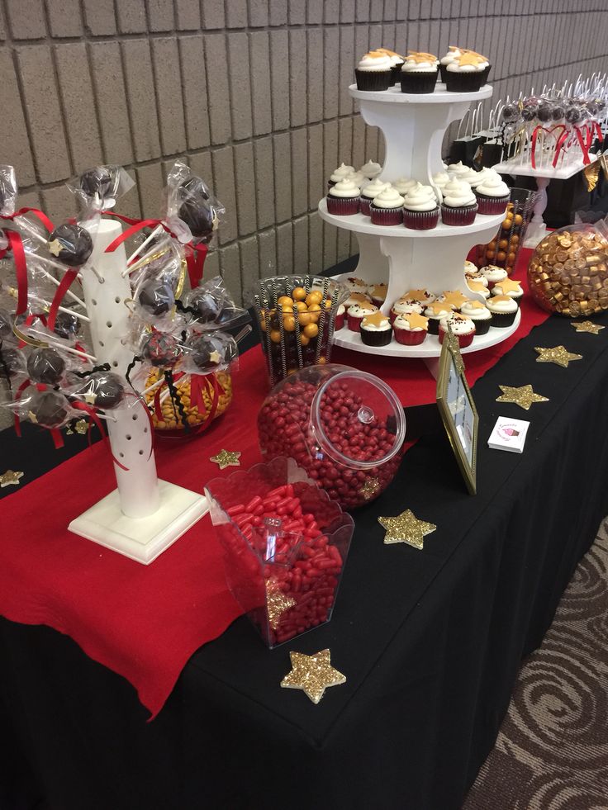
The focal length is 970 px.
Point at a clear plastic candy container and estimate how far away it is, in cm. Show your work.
Location: (335, 429)
Endpoints: (273, 390), (396, 469)
Apparent size = sqrt((396 - 273)**2 + (469 - 390)**2) = 146 px
Actual size ~ 18.6 cm
Distance from the camera = focal length * actual size / apparent size = 970 * 18.6 / 146 = 123.6 cm
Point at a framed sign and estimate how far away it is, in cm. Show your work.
Location: (458, 409)
Endpoints: (447, 332), (472, 494)
Apparent size = sqrt((472 - 447)**2 + (494 - 332)**2) = 164 px
Actual size ~ 22.0 cm
Distance from the camera = focal length * actual size / apparent size = 970 * 22.0 / 164 = 130.1 cm
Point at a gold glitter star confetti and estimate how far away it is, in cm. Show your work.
Location: (312, 674)
Endpoints: (287, 674), (345, 676)
Apparent size = sqrt((345 - 287)**2 + (676 - 674)**2) = 58 px
Actual size ~ 6.3 cm
Distance from the camera = focal length * actual size / apparent size = 970 * 6.3 / 58 = 105.4 cm
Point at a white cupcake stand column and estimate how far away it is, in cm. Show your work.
Location: (130, 433)
Endpoints: (100, 222), (147, 564)
Apparent size = sqrt((147 - 100)**2 + (564 - 222)**2) = 345 px
Actual size ~ 42.0 cm
Distance from the camera = focal length * actual size / apparent size = 970 * 42.0 / 345 = 118.1 cm
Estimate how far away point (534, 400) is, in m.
1.507
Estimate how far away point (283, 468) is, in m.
1.188
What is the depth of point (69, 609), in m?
1.124
